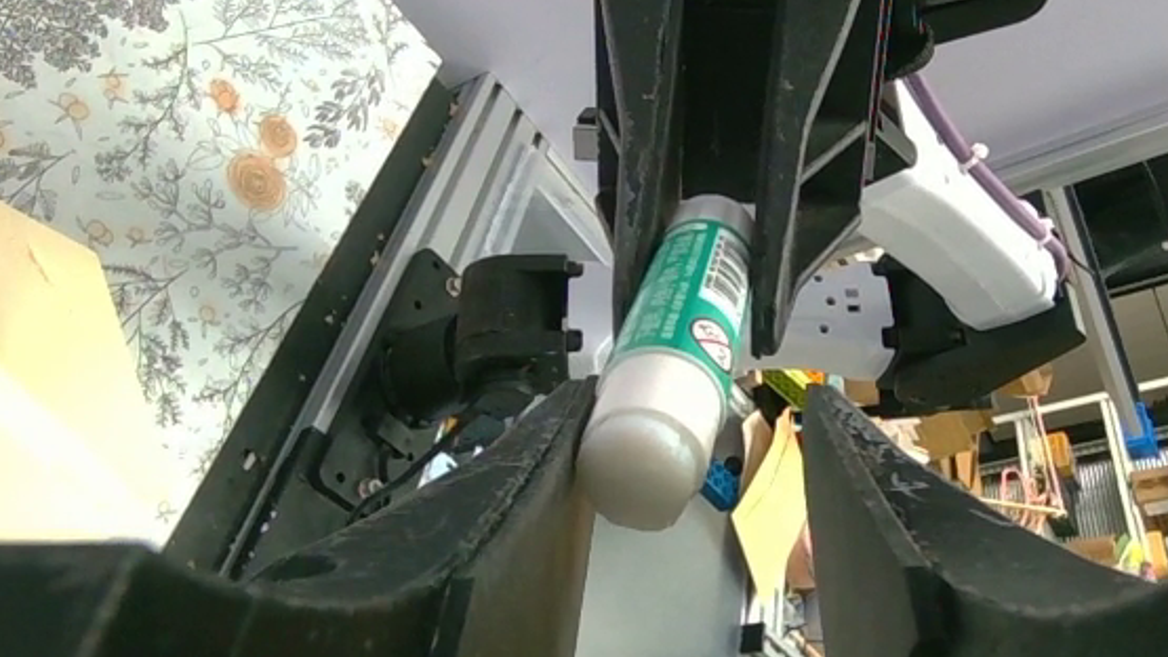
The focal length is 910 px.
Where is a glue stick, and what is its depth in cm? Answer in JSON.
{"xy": [666, 380], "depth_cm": 13.0}
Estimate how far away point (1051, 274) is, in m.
0.485
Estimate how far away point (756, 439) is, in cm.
99.8
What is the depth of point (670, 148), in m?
0.184
